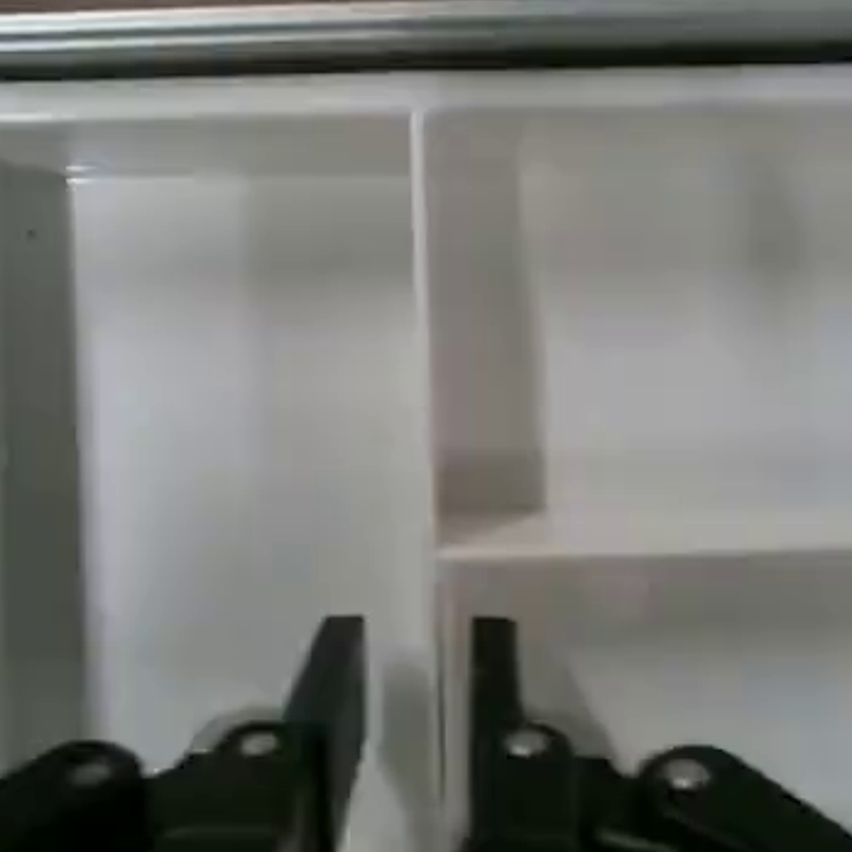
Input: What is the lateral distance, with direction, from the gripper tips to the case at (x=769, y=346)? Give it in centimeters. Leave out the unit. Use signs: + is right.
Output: +6.4
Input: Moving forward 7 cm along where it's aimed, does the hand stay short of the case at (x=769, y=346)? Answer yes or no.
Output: no
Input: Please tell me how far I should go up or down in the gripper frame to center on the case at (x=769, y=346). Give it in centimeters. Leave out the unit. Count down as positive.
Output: -5.0
